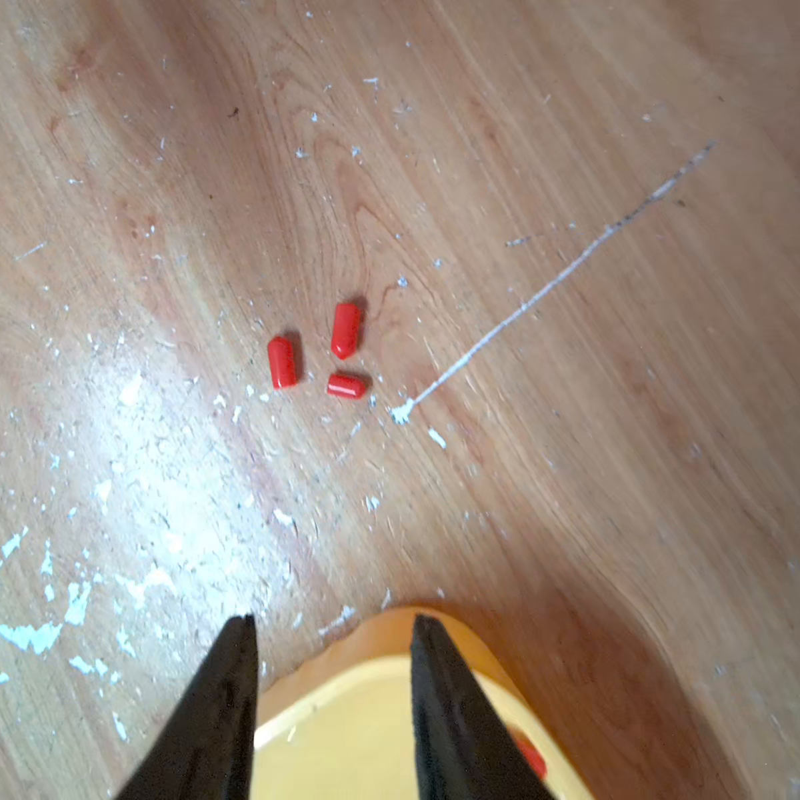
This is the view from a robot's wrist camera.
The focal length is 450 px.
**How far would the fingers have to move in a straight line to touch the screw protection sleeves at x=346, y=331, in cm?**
About 14.2 cm

